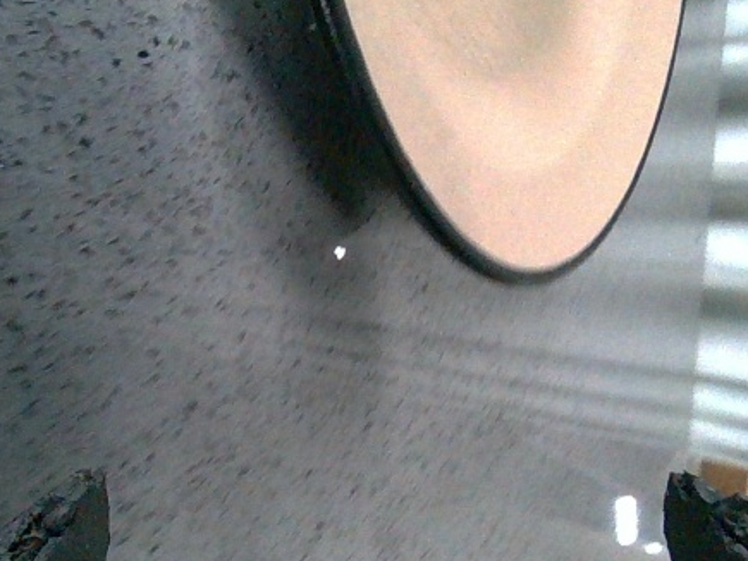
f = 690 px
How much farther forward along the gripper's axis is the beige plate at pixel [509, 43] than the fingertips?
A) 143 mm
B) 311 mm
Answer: A)
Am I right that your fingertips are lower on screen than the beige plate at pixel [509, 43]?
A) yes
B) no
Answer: A)
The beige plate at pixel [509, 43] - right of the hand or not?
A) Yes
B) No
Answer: A)
